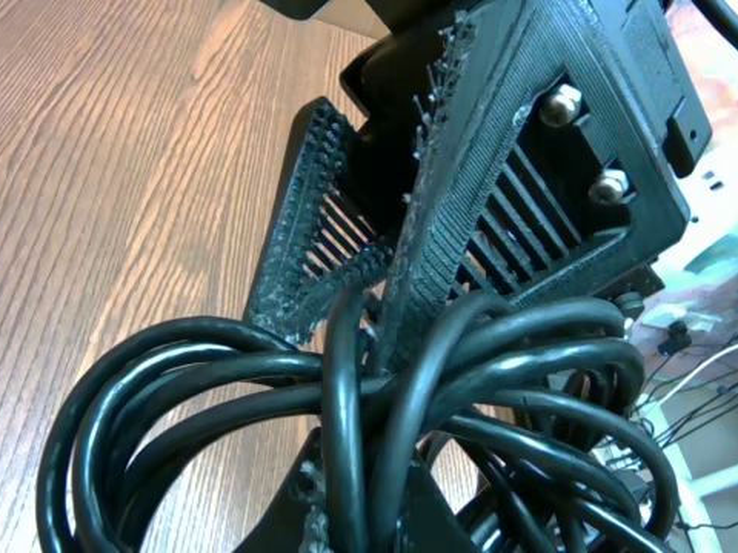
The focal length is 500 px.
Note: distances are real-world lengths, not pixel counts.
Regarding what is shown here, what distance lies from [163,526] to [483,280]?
31.0cm

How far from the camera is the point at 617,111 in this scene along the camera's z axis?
3.71 inches

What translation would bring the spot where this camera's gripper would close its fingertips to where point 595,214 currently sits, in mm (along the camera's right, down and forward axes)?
(48, -47, 9)

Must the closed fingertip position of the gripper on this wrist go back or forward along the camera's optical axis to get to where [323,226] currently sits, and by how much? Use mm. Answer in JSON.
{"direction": "forward", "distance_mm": 66}

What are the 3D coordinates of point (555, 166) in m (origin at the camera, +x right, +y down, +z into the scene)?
(0.038, -0.022, 0.100)

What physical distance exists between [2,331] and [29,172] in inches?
6.41

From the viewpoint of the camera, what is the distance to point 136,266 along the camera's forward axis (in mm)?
425

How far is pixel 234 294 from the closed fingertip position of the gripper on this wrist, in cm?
36.6

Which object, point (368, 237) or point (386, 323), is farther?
point (368, 237)

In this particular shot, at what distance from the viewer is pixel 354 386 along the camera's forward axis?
77mm

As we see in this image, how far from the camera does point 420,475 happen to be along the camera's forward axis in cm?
7.2

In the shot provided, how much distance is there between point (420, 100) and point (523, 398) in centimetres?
9.2

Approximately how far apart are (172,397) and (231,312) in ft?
1.164

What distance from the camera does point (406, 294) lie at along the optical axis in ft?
0.298

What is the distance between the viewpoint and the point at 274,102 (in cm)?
62.9

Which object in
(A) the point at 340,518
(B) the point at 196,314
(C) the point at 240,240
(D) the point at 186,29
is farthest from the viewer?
(D) the point at 186,29

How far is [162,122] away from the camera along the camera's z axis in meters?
0.539

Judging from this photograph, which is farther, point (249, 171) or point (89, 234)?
point (249, 171)

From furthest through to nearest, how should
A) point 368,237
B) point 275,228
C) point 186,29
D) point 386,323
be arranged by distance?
point 186,29
point 368,237
point 275,228
point 386,323

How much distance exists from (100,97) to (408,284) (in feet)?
1.840

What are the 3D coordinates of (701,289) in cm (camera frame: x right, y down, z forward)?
(95.3, 3.7, 141.0)

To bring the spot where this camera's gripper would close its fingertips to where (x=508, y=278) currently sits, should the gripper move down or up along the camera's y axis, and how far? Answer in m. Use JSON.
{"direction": "up", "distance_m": 0.033}

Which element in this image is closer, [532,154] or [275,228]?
[532,154]

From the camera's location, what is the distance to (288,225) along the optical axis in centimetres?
15.3

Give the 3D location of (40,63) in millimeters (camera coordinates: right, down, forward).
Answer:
(-349, -227, 531)

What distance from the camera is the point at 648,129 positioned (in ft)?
0.322

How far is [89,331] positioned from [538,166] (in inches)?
14.79
